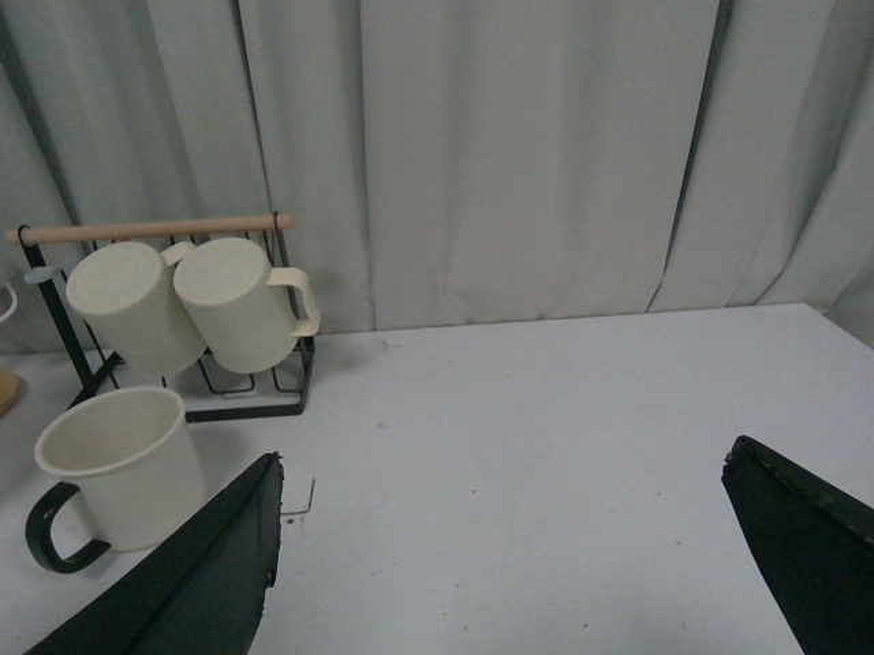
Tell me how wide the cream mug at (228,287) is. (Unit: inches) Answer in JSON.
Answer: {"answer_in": 3.7}
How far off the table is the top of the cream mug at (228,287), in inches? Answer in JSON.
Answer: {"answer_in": 6.6}
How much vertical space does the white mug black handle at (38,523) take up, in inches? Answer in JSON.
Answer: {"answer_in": 3.1}
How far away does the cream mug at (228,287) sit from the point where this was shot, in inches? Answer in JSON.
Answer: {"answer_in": 16.9}
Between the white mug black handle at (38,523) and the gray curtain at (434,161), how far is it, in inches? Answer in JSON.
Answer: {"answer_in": 16.8}
